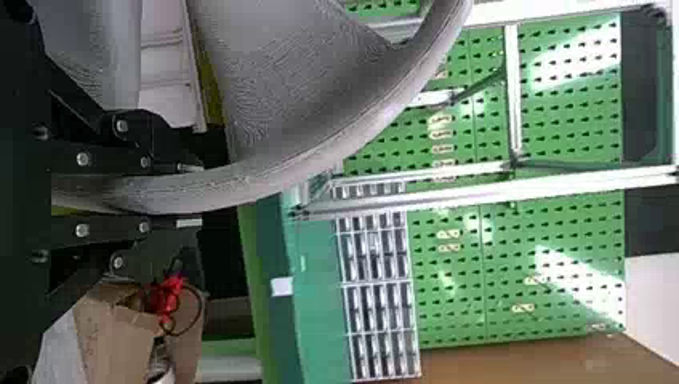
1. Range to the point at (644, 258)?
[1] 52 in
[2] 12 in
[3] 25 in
1
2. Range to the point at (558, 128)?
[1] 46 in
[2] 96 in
1
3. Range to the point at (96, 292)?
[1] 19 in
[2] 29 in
2
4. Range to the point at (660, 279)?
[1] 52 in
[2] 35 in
1
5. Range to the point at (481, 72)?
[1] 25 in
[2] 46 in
2
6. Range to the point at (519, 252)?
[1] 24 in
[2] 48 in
2
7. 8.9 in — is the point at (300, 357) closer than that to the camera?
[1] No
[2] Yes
1
